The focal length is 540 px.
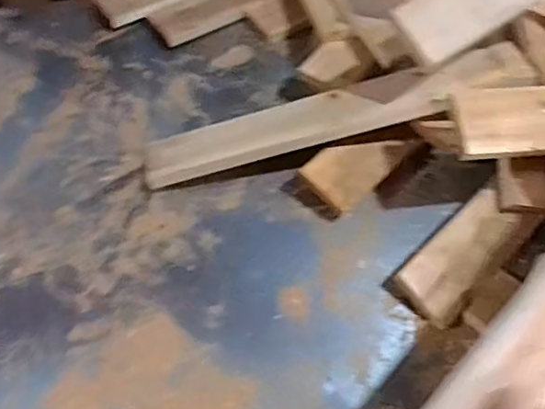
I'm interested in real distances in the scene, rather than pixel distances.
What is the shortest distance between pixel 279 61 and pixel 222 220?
12.81 inches

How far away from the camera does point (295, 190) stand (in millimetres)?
745

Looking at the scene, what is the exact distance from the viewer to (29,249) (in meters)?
0.685

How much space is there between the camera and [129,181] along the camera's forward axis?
748 mm

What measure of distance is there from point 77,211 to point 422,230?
45.5 cm

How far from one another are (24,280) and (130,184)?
7.38 inches

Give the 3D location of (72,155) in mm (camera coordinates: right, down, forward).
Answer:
(-290, -70, 770)

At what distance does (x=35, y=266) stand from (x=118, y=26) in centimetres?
45.7

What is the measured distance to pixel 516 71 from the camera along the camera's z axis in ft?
2.290

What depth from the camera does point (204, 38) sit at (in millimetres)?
915

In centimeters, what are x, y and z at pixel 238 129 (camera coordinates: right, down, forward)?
(-4.7, -10.3, 73.8)

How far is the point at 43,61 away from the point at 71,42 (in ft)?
0.190

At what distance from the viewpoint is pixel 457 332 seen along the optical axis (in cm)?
63.8

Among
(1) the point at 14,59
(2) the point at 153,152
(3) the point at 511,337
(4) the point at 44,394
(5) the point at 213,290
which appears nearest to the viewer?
(3) the point at 511,337

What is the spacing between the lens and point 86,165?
764 millimetres

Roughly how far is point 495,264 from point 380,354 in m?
0.195

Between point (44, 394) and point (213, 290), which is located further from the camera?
point (213, 290)

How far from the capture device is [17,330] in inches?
24.54

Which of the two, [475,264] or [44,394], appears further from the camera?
[475,264]

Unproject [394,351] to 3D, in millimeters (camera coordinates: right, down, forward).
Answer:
(140, 169, 628)

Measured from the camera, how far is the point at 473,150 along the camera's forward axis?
611 mm

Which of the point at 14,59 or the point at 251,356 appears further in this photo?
the point at 14,59

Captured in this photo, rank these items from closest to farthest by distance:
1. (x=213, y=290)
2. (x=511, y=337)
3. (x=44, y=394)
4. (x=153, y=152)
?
1. (x=511, y=337)
2. (x=44, y=394)
3. (x=213, y=290)
4. (x=153, y=152)
